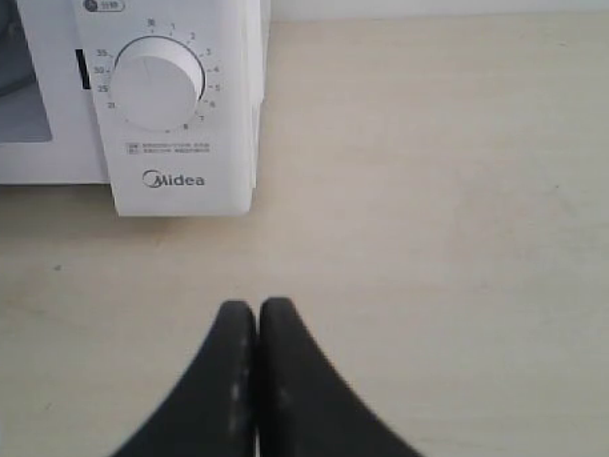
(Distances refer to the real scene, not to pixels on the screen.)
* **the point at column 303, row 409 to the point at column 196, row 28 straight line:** 26.5 cm
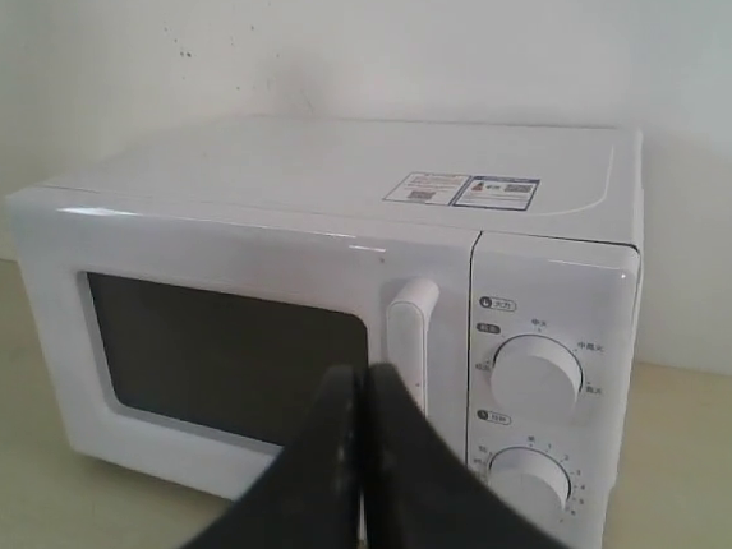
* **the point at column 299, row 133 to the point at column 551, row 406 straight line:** 38.4 cm
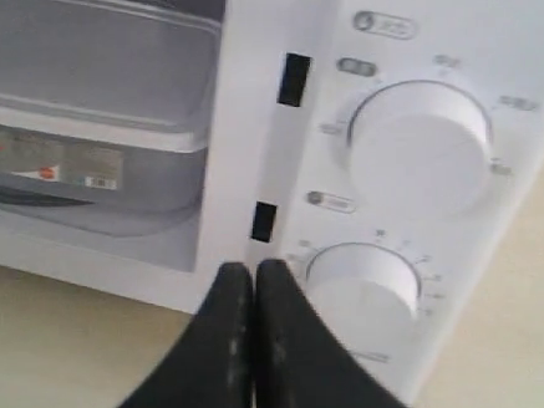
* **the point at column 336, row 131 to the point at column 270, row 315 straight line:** 13.5 cm
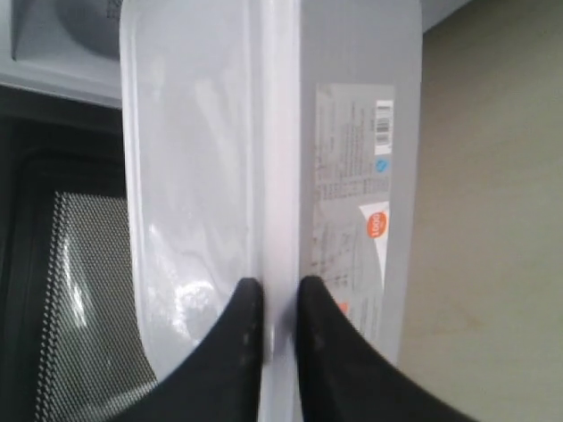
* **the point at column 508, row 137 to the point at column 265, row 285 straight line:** 17.7 cm
